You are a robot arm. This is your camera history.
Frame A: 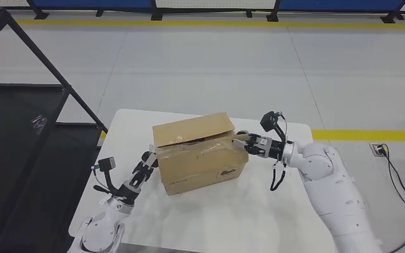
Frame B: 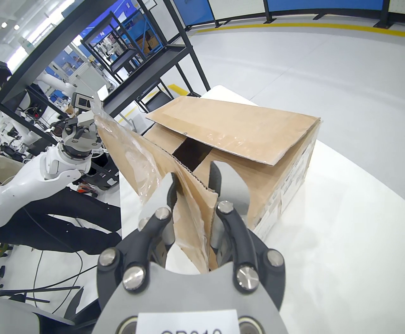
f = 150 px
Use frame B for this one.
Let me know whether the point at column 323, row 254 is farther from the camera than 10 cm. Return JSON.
{"estimate": true}

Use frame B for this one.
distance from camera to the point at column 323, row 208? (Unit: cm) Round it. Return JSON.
{"estimate_cm": 27}

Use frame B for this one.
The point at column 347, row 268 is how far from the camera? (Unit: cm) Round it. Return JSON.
{"estimate_cm": 22}

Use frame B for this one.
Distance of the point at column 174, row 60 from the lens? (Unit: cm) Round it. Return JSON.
{"estimate_cm": 69}

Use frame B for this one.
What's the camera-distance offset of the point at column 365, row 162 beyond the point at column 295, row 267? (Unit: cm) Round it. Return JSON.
{"estimate_cm": 47}

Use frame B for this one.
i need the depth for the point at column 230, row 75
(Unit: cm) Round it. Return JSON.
{"estimate_cm": 167}

